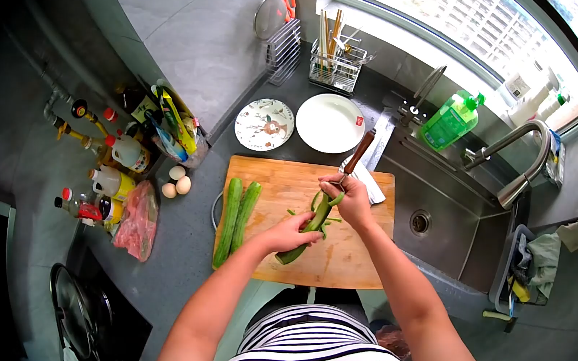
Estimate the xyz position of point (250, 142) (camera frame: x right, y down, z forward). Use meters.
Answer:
(-0.114, -0.110, 0.649)

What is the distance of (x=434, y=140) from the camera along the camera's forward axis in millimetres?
603

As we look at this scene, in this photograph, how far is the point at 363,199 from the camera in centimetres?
41.5

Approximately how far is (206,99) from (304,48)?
16.57 inches

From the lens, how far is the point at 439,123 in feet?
1.771

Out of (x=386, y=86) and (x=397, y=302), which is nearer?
(x=397, y=302)

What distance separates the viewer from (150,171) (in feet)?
2.030

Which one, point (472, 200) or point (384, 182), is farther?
point (472, 200)

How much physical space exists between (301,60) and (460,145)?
0.671 m

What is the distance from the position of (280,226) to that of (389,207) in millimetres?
332

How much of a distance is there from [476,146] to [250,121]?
815 mm

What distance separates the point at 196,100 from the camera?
0.499m

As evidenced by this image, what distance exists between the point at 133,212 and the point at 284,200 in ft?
1.591

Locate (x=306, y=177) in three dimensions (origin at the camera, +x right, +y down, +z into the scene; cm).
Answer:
(4.9, -0.8, 61.4)

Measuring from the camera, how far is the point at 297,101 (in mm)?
735

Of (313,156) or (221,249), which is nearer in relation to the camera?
(221,249)

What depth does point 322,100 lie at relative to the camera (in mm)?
640

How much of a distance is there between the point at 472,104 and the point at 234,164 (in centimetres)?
68.2

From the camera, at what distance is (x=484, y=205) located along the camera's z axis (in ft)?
2.476

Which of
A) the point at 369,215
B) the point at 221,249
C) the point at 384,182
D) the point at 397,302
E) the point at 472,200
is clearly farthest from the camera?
the point at 472,200

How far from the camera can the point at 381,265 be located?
352 mm

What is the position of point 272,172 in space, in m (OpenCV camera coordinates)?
(-0.045, -0.021, 0.612)

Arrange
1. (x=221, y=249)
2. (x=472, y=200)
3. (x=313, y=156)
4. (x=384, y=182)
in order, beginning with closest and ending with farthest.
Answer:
(x=221, y=249) → (x=384, y=182) → (x=313, y=156) → (x=472, y=200)
